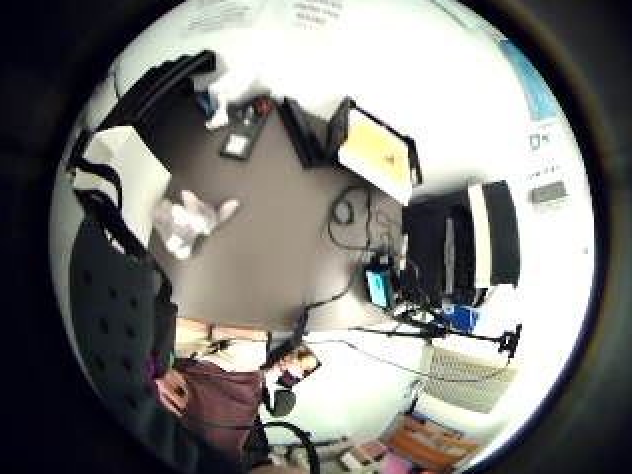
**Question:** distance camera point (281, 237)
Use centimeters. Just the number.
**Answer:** 38.9

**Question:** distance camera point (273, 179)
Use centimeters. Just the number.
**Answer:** 39.5

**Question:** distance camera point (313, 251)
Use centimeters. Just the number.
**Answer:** 41.7

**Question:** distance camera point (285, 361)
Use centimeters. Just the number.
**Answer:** 86.4

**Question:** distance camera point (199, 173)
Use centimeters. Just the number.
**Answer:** 32.1

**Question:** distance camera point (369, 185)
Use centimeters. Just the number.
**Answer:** 51.3

